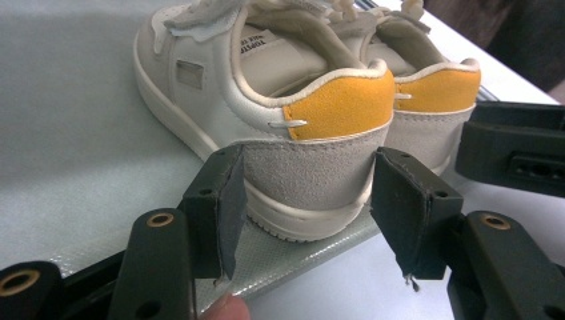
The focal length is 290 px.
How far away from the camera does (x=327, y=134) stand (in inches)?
3.77

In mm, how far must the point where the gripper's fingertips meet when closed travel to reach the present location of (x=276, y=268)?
38

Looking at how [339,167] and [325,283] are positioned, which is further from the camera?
[325,283]

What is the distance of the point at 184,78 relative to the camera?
0.121m

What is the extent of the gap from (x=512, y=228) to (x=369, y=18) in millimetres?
105

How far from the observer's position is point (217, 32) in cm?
9.4

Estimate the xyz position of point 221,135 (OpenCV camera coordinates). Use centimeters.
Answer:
(-2.1, -0.9, 10.1)

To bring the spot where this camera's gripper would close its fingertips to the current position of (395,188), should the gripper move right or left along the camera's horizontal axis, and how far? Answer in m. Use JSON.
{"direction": "right", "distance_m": 0.023}

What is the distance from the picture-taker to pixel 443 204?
2.69 inches

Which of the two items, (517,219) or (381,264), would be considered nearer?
(381,264)

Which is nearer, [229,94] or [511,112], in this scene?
[229,94]

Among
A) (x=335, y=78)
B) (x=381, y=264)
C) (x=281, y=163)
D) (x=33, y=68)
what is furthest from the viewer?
(x=33, y=68)

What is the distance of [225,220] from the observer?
0.073 meters

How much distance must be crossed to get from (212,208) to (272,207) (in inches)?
1.81

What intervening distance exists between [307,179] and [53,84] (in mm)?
144

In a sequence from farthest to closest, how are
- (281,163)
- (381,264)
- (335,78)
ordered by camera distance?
(381,264), (281,163), (335,78)

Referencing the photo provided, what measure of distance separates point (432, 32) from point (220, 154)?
349 mm

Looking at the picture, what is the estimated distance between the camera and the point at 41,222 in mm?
106

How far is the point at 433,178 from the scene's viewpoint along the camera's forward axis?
0.251 feet

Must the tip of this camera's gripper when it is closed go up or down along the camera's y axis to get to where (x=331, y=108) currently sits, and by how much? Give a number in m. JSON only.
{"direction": "up", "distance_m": 0.023}

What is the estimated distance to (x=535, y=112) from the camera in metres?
0.140

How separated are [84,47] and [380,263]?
0.206 meters

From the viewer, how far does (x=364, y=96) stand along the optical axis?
0.302 feet

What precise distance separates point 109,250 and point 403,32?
0.155m

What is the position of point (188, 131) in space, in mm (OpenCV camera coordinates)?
(-43, -13, 132)

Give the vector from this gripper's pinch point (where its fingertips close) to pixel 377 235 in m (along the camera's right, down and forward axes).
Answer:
(0.037, 0.029, 0.027)

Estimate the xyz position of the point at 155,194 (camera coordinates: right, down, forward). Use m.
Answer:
(-0.055, 0.014, 0.124)
